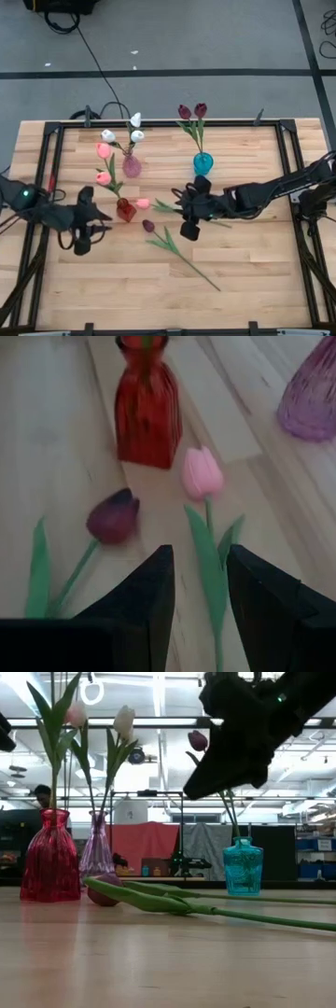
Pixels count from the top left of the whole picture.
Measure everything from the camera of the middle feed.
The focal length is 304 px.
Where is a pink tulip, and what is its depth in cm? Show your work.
Pixel: (202, 473)
Edge pixels: (188, 449), (209, 494)
Size in pixels = sqrt((209 - 188)^2 + (494 - 449)^2) = 50 px
Actual size: about 4.2 cm
Distance from the camera = focal length * actual size / size in pixels = 304 * 4.2 / 50 = 25.5 cm
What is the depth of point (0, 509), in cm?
25.7
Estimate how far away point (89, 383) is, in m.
0.344
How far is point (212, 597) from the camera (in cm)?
21.9
